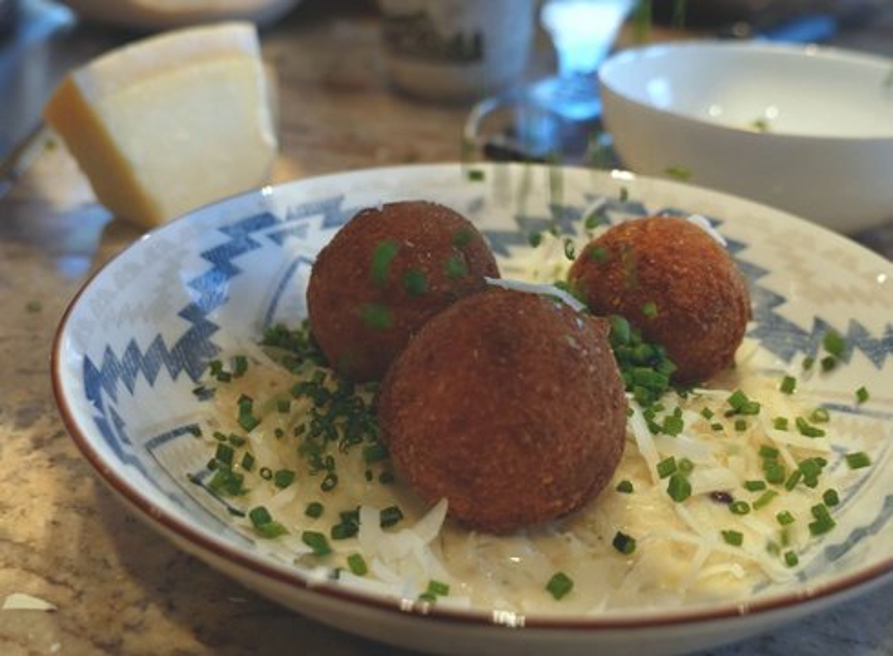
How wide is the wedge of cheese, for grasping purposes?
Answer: 0.072 m.
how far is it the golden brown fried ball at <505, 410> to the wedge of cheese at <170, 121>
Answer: 0.242 m.
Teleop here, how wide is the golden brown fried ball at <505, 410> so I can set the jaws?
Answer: 0.052 m.
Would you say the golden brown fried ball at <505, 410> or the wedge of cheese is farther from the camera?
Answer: The wedge of cheese.
